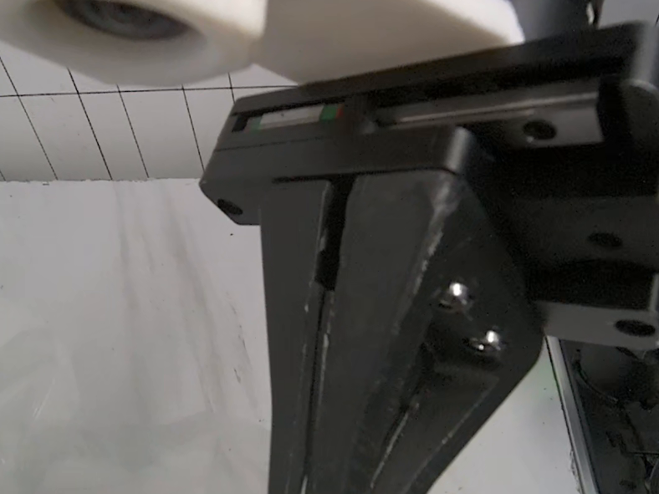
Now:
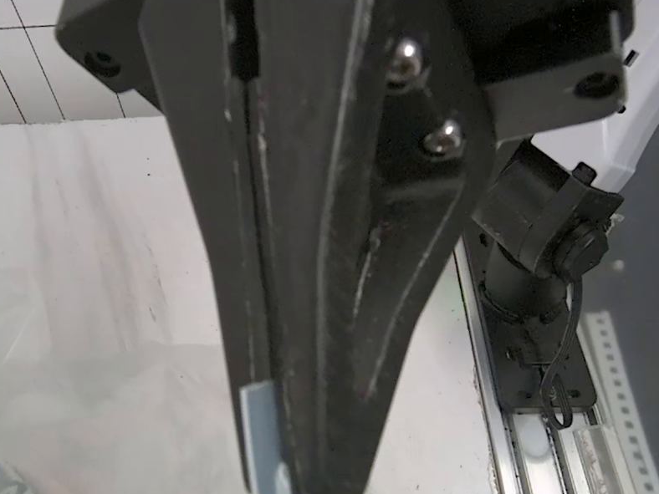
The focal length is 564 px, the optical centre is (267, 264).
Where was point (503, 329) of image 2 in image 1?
[601, 413]
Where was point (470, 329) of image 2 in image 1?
[565, 410]
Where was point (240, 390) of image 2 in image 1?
moved
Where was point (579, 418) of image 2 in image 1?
out of view
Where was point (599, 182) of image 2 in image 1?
out of view
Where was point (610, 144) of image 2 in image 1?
out of view
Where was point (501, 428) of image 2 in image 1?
out of view
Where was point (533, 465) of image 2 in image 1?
out of view
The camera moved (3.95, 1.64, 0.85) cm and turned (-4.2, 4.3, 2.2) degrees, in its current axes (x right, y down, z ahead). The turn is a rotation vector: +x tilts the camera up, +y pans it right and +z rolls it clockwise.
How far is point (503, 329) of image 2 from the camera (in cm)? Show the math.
In image 1: (601, 413)
Lens distortion: small, but non-square pixels can throw off triangulation
Depth by eye ~ 44.5 cm
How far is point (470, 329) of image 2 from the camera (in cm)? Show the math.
In image 1: (565, 410)
Lens distortion: small, but non-square pixels can throw off triangulation
Depth by eye ~ 45.7 cm
